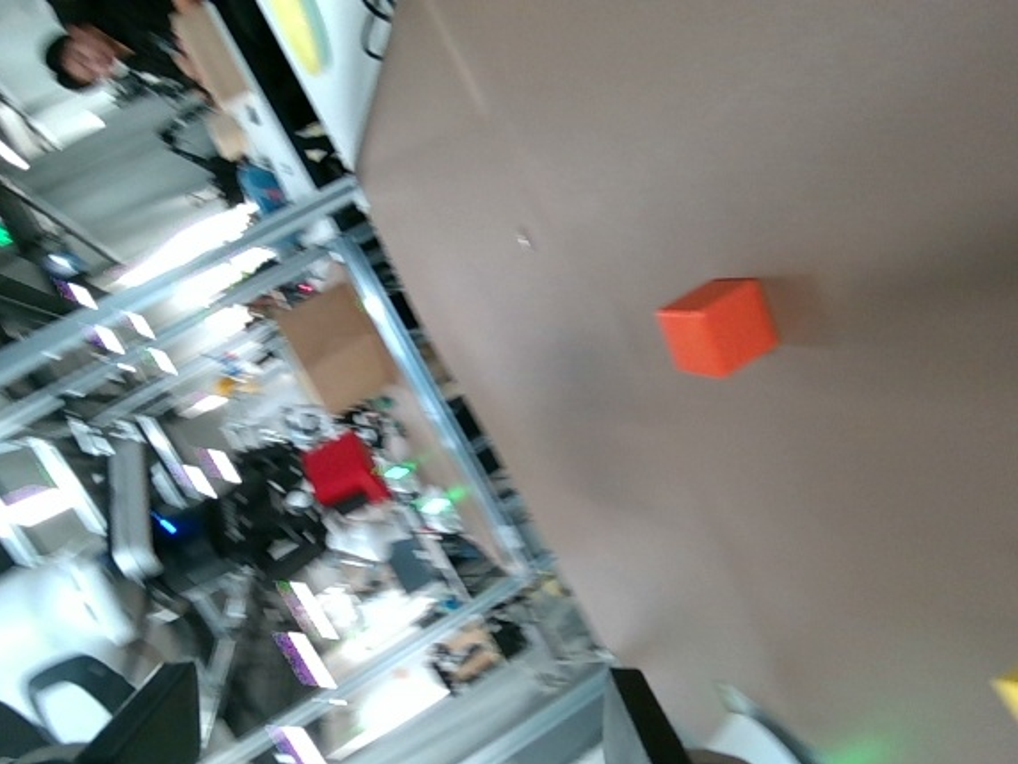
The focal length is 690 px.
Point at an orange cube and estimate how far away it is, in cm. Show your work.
Position in the image: (719, 328)
Endpoints: (670, 346), (767, 310)
Apparent size = sqrt((767 - 670)**2 + (346 - 310)**2) = 103 px
Real size ~ 6.6 cm
Distance = focal length * real size / apparent size = 690 * 6.6 / 103 = 44.2 cm
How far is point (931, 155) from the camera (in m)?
0.299
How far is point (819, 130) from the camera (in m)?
0.342
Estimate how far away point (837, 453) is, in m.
0.459
